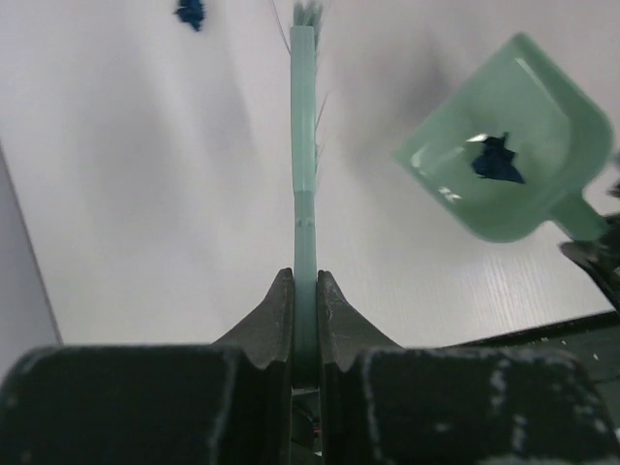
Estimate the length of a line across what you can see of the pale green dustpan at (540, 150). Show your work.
Actual size ≈ 14.1 cm
Endpoints: (465, 225), (591, 101)
Apparent size = sqrt((591 - 465)^2 + (225 - 101)^2) = 177 px
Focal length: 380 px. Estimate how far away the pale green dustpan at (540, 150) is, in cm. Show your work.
Distance = focal length * actual size / apparent size = 380 * 14.1 / 177 = 30.3 cm
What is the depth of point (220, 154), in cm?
43.4
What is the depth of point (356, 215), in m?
0.43
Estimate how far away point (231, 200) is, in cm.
43.8
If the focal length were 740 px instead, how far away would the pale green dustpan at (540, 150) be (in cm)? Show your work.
Distance = focal length * actual size / apparent size = 740 * 14.1 / 177 = 58.9 cm
